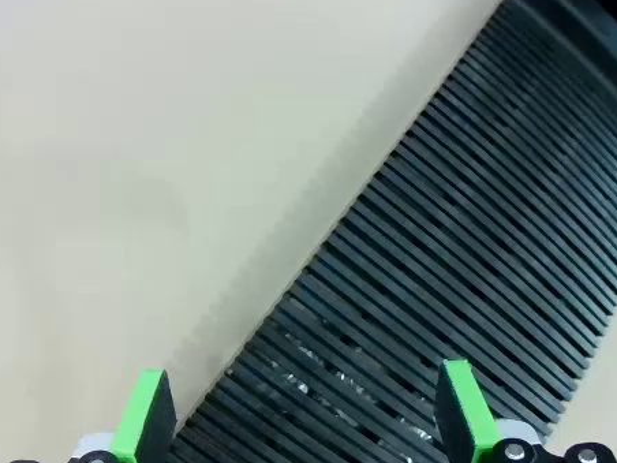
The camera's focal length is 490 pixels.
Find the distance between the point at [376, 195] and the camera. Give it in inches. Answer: 10.1 inches.
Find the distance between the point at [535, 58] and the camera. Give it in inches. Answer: 11.6 inches.
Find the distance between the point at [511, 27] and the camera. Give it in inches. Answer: 11.5 inches.
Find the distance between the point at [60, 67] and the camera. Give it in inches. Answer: 10.2 inches.
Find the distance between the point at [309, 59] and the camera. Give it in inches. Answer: 11.2 inches.
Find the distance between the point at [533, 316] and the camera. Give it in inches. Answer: 10.3 inches.
